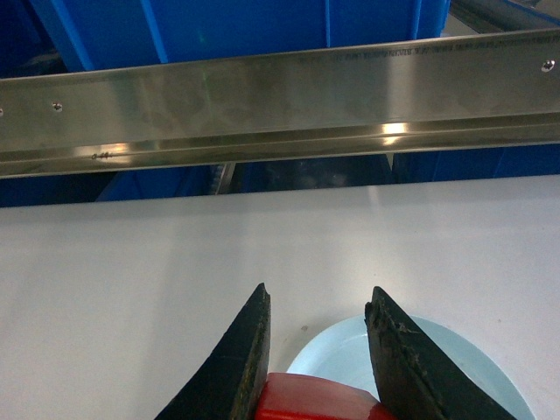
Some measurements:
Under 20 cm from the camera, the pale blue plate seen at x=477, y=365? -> No
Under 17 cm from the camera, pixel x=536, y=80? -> No
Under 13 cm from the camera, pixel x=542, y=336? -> No
